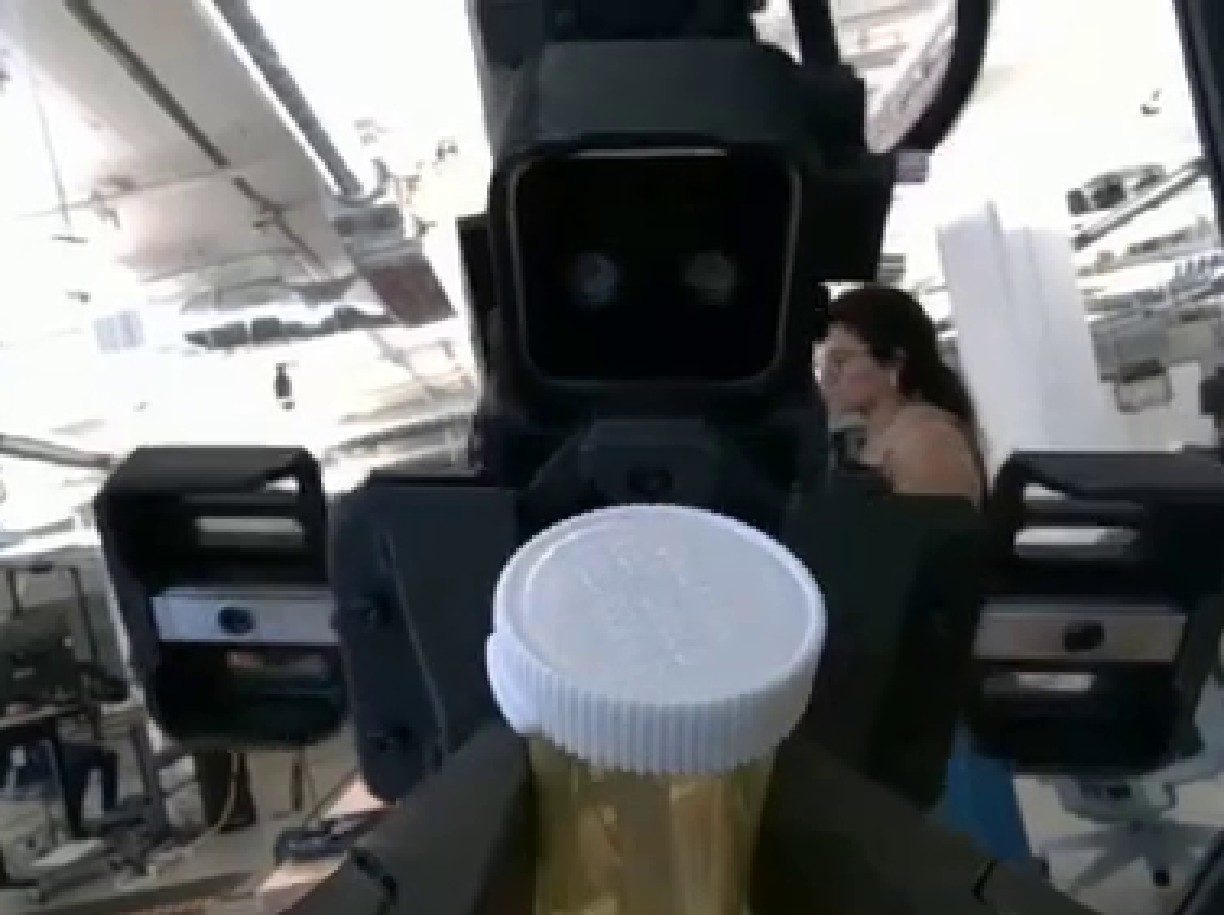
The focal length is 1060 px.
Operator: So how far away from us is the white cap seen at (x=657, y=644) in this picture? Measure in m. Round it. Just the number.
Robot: 0.09
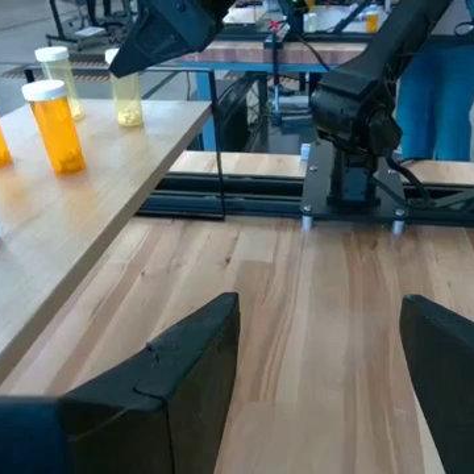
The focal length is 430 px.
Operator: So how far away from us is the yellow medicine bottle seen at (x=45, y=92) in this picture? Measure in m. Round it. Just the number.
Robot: 0.28
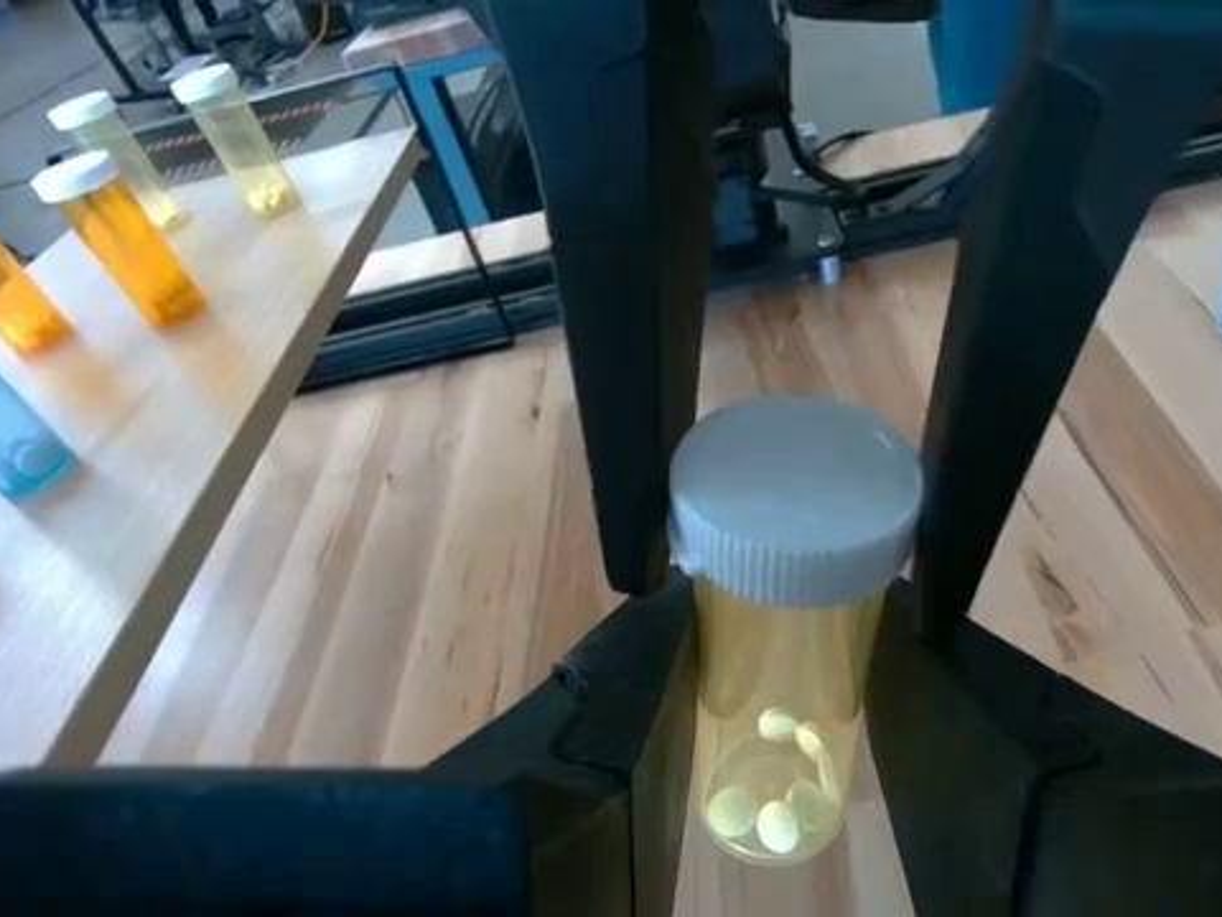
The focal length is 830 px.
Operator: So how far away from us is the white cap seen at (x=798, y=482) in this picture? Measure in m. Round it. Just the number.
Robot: 0.09
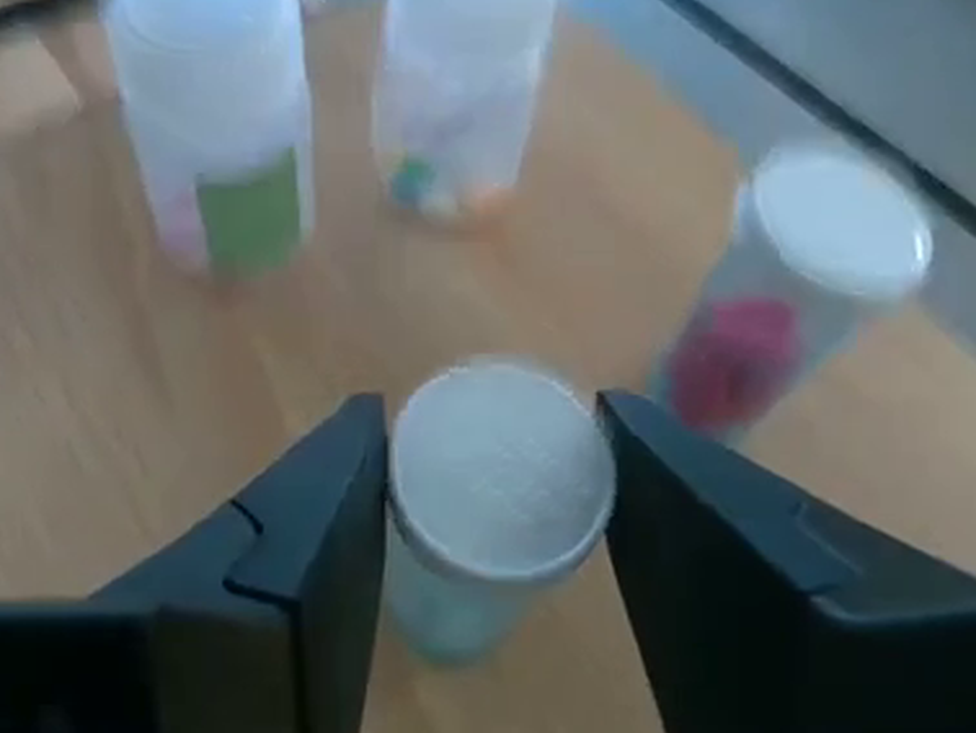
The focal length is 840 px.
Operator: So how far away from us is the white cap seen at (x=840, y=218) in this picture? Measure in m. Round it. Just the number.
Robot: 0.12
